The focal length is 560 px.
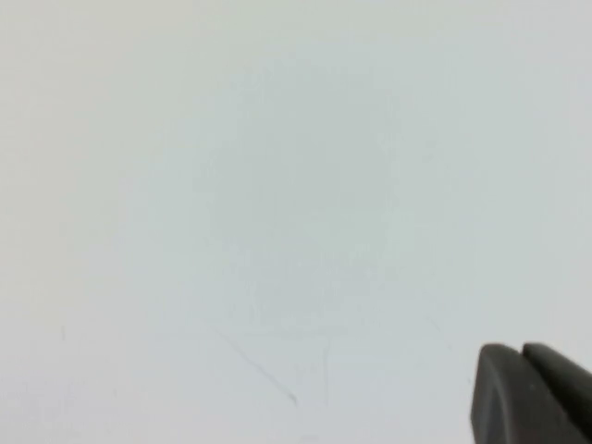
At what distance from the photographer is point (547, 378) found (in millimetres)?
97

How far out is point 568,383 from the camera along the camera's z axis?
0.095m

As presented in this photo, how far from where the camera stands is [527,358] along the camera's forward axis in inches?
4.12

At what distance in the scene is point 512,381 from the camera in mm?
95
